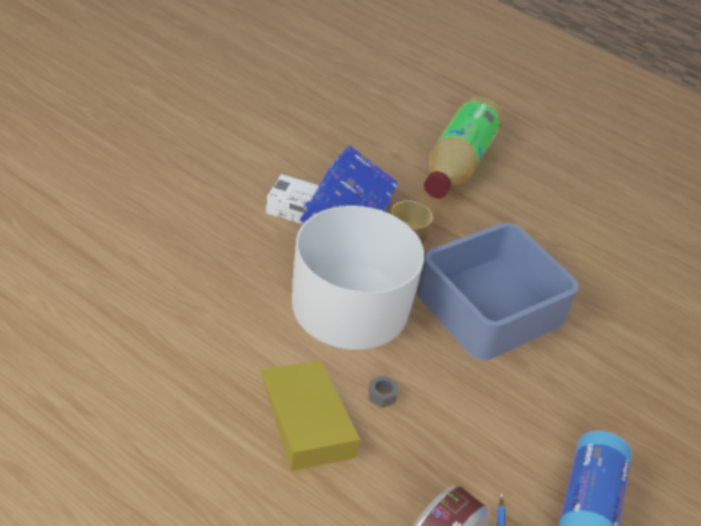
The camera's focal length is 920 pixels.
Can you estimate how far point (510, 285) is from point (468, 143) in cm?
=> 19.6
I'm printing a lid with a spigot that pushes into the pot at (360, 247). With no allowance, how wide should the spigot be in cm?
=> 12.3
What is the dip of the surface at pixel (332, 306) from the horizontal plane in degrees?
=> 89
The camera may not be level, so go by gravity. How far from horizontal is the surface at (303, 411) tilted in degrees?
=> 13
